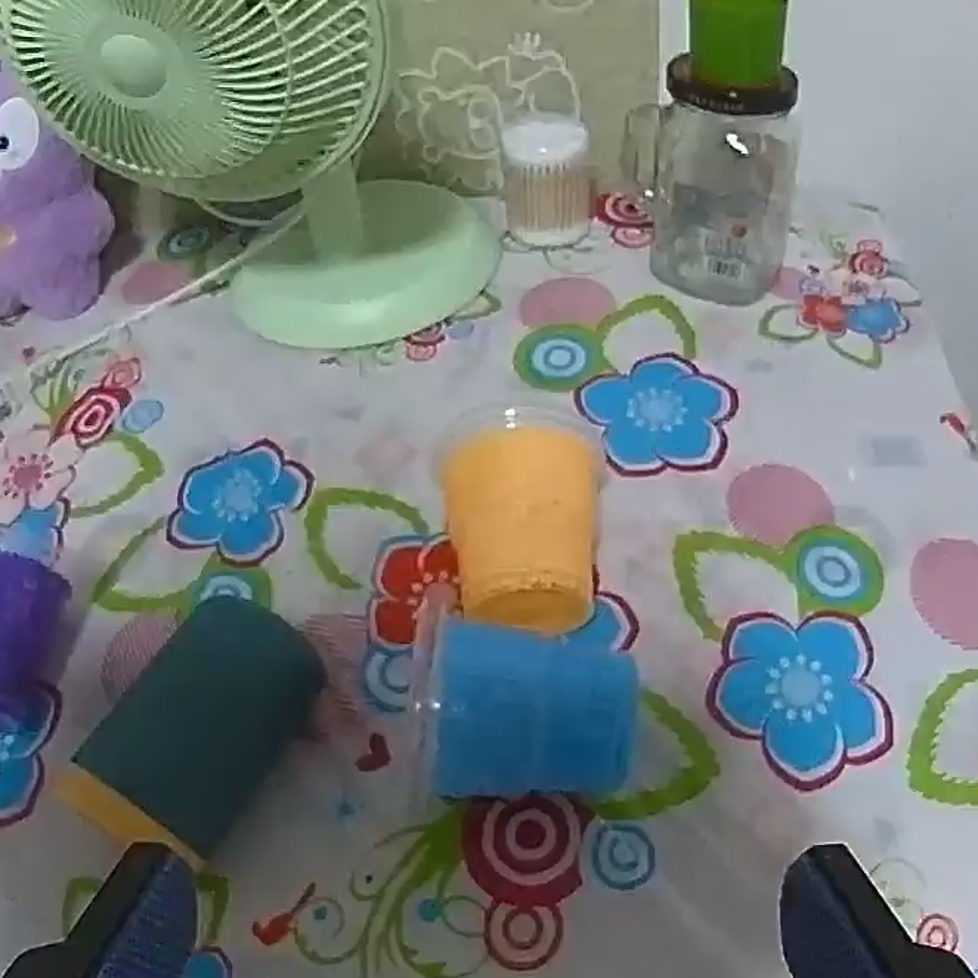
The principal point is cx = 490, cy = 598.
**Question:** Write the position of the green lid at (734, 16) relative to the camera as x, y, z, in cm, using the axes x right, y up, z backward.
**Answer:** 12.6, 30.6, -37.7

